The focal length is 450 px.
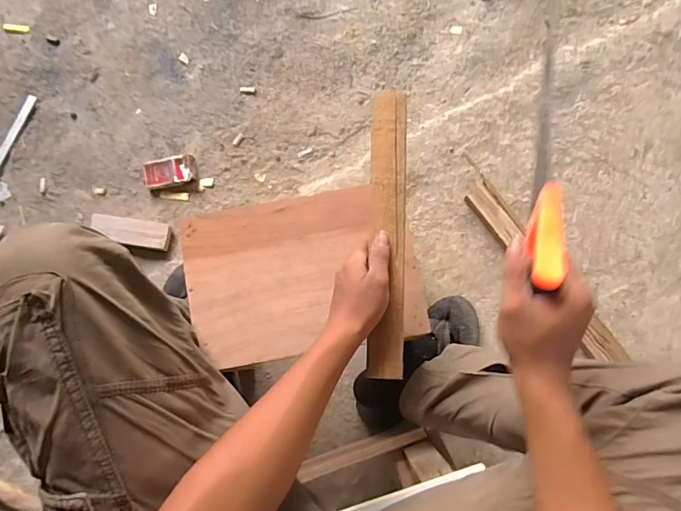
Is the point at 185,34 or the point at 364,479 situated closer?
the point at 364,479

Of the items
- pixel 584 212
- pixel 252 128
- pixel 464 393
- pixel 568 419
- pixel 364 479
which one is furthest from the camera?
pixel 252 128

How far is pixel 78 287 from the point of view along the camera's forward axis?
0.34 meters

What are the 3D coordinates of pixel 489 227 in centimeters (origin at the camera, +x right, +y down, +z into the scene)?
(26.9, -4.7, 83.9)

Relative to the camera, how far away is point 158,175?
2.931 feet

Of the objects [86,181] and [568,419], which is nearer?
[568,419]

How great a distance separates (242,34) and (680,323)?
1006mm

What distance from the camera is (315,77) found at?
973 mm

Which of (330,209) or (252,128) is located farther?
(252,128)

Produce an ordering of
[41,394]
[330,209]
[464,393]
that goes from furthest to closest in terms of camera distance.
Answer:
[330,209]
[464,393]
[41,394]

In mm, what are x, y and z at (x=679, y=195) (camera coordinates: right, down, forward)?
(614, -105, 856)

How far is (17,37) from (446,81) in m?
0.92

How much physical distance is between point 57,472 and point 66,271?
0.15 meters

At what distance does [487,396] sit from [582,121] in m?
0.60

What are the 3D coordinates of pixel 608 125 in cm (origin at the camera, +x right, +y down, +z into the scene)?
(49.8, -23.7, 88.8)

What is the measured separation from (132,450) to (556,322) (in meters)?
0.36

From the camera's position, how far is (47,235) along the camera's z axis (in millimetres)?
352

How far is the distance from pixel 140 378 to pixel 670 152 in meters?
0.97

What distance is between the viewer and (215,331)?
607 millimetres

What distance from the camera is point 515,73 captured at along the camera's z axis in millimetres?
929

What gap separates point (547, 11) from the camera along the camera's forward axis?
0.97m

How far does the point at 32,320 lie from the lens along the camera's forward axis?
12.60 inches

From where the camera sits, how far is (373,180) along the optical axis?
548 millimetres
